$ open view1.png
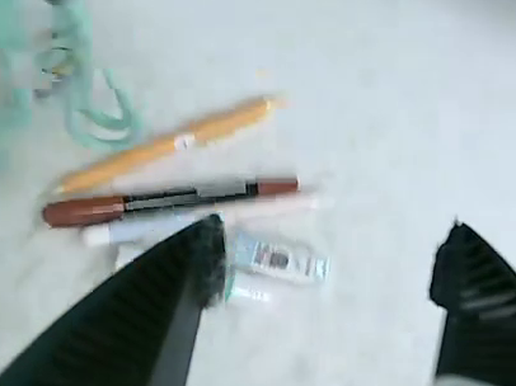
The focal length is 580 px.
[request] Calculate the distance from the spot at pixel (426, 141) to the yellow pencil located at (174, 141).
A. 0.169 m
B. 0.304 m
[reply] A
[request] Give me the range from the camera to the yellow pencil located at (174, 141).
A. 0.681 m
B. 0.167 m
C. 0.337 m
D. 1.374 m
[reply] C
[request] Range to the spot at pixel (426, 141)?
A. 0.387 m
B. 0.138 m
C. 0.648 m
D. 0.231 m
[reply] A
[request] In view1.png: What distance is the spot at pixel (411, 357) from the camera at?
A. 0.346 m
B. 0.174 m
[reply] A
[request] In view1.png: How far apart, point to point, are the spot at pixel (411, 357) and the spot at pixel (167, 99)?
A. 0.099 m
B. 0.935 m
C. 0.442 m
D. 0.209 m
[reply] D
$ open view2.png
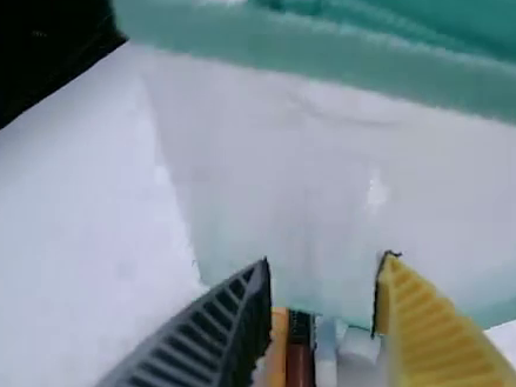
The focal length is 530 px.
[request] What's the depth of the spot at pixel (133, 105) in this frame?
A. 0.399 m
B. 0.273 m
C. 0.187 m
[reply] A
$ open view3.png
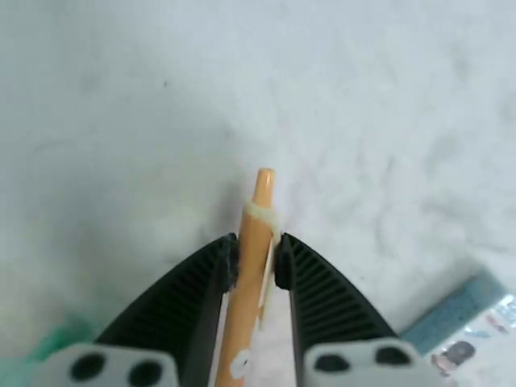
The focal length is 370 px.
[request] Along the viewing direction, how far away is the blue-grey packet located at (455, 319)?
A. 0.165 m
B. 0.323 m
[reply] A
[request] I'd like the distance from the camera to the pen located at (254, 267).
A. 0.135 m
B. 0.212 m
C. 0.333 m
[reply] A
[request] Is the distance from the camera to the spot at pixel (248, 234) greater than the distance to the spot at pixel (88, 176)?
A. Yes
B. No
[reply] B
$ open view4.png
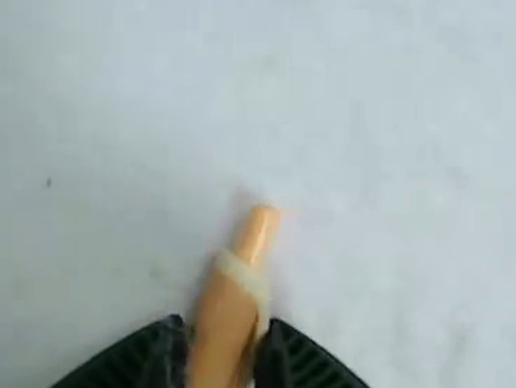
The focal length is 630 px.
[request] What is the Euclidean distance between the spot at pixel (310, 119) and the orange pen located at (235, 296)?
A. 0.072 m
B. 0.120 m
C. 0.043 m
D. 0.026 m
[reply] C
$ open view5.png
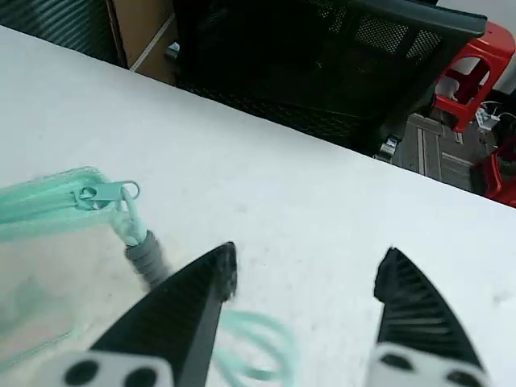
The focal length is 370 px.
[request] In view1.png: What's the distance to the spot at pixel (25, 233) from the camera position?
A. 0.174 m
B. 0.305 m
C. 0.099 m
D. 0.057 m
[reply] B
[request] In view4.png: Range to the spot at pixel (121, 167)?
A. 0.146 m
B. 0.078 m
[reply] A
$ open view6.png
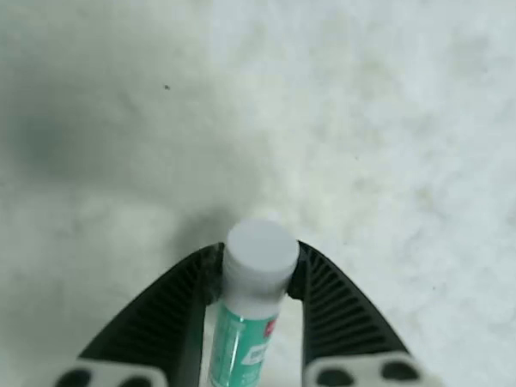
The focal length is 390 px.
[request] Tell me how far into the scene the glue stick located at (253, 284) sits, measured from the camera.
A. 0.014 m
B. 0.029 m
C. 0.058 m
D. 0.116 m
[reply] D
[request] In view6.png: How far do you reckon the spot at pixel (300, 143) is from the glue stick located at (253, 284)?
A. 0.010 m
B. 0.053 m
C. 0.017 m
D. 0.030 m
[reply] B
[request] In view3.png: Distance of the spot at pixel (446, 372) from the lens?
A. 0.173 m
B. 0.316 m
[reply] A
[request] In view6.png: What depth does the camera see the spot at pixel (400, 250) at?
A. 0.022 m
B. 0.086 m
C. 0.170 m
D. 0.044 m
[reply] C
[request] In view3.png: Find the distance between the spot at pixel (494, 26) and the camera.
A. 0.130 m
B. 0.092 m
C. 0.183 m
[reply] A
